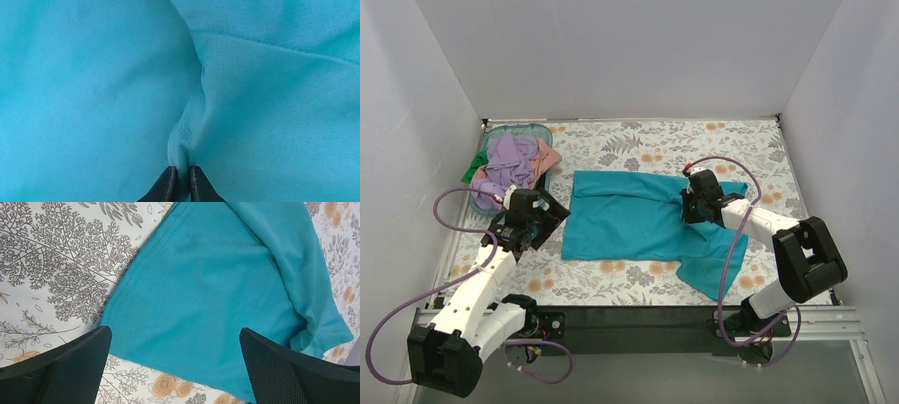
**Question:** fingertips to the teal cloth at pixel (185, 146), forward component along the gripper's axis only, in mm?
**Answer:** 19 mm

